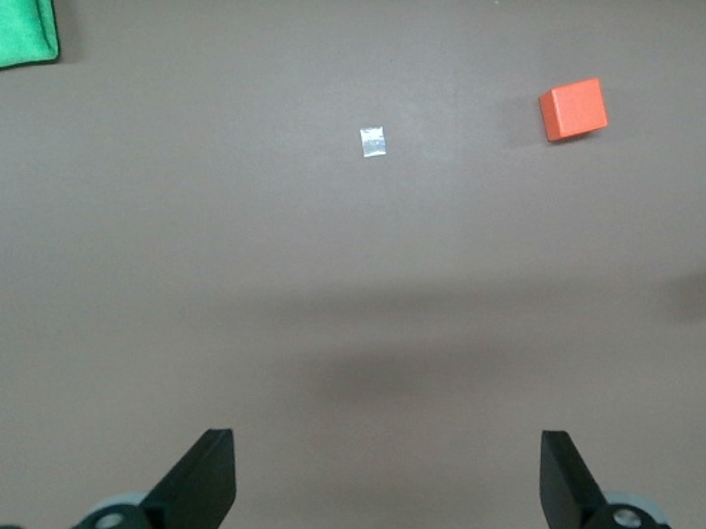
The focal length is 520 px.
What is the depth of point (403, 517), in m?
0.607
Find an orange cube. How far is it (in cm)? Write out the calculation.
Pixel: (573, 106)
Opposite edges: (543, 117), (603, 102)
Size in the image = sqrt((603 - 543)^2 + (117 - 102)^2) = 62 px
Real size ≈ 6.1 cm
Depth = focal length * real size / size in the image = 520 * 6.1 / 62 = 51.2 cm
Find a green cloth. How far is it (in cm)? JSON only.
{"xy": [22, 26], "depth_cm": 52.5}
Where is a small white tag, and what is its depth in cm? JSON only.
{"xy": [371, 136], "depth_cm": 56.1}
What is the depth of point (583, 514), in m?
0.113
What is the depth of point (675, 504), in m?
0.614
